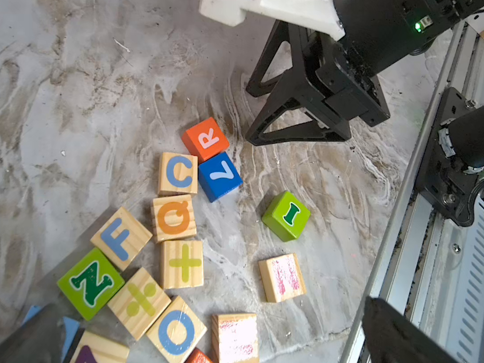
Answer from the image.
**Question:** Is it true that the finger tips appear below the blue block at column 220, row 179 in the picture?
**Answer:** yes

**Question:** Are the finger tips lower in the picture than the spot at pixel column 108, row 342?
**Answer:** no

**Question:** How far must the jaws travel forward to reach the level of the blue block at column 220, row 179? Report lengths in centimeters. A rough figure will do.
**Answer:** 15 centimeters

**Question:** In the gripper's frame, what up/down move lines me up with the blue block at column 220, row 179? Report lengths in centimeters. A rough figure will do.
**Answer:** down 5 centimeters

